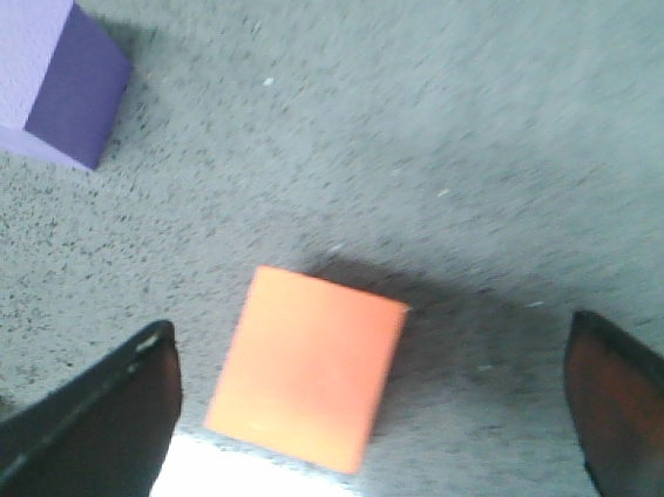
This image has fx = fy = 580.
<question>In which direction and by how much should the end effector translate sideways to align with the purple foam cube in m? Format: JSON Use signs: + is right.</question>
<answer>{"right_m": -0.135}</answer>
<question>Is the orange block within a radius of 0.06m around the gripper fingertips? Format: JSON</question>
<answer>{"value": false}</answer>
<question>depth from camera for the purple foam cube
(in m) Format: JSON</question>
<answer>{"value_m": 0.248}</answer>
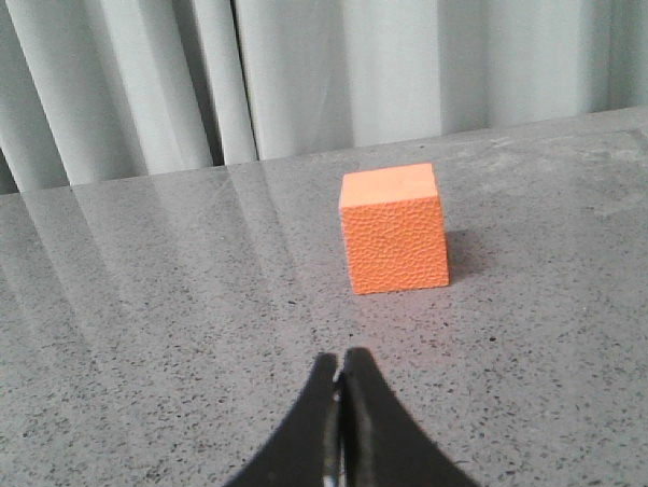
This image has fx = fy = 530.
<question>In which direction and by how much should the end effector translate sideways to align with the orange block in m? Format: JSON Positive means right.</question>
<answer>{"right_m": 0.024}</answer>
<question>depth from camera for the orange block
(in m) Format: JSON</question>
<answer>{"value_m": 0.303}</answer>
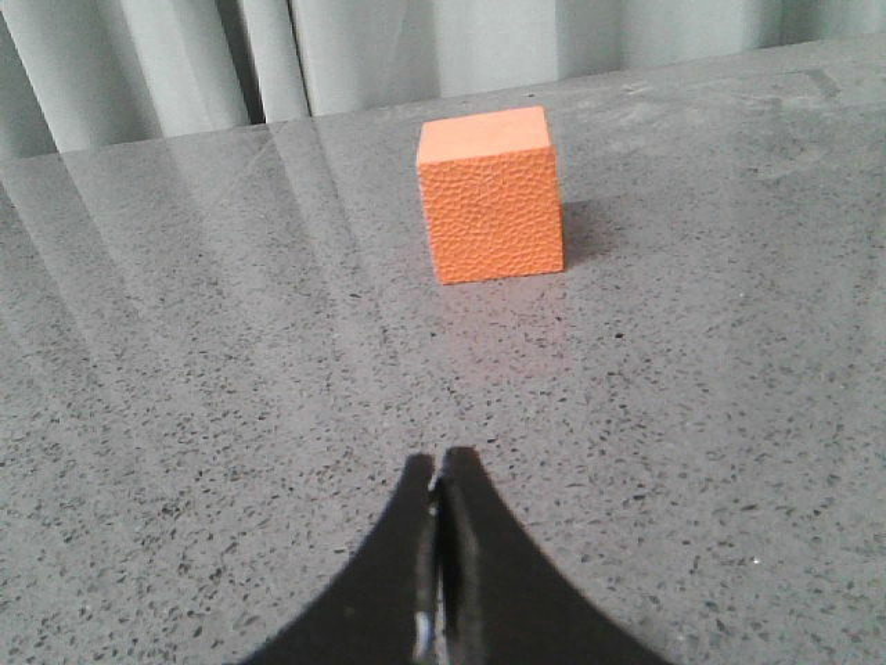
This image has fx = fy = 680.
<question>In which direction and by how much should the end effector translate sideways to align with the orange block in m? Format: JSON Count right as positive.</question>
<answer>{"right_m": 0.016}</answer>
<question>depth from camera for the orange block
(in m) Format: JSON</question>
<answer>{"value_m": 0.287}</answer>
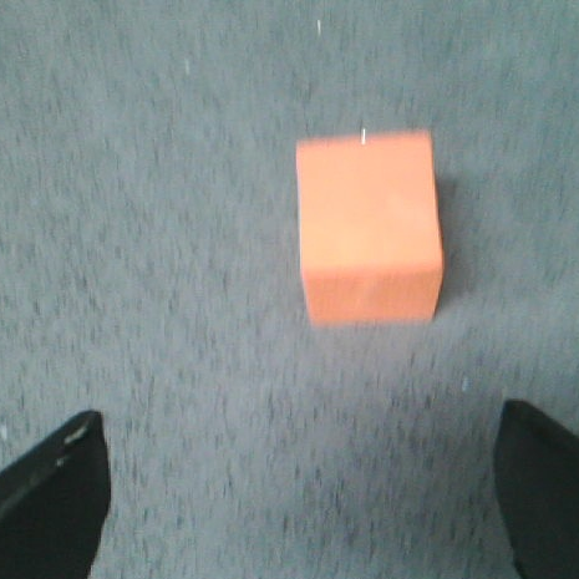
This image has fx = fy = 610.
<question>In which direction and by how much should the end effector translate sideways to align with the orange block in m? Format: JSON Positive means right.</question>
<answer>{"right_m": 0.025}</answer>
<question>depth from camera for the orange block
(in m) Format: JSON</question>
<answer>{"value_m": 0.258}</answer>
